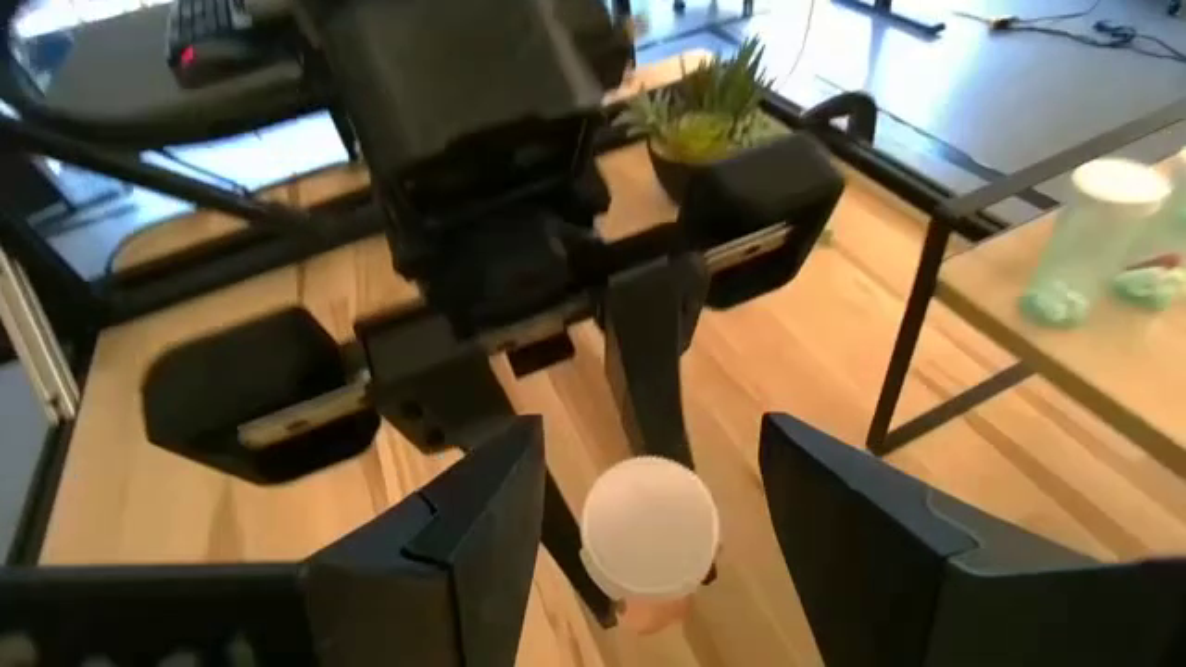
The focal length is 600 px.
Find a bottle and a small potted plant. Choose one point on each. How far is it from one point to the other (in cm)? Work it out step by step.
Bottle: at (1122, 188), depth ≈ 20.4 cm
Small potted plant: at (701, 121), depth ≈ 54.0 cm
Difference across the image ≈ 16.8 cm
Depth difference = 54.0 - 20.4 = 33.6 cm
Straight-line distance = √(difference across the image² + depth difference²) = √(16.8² + 33.6²) = 37.6 cm
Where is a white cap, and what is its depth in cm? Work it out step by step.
Position in the image: (649, 515)
Edge pixels: (649, 456), (649, 597)
Size in the image = 597 - 456 = 141 px
Real size ≈ 2.7 cm
Distance from the camera = focal length × real size / size in the image = 600 × 2.7 / 141 = 11.5 cm
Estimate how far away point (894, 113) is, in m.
2.356
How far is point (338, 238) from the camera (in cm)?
61.4
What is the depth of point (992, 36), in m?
2.712
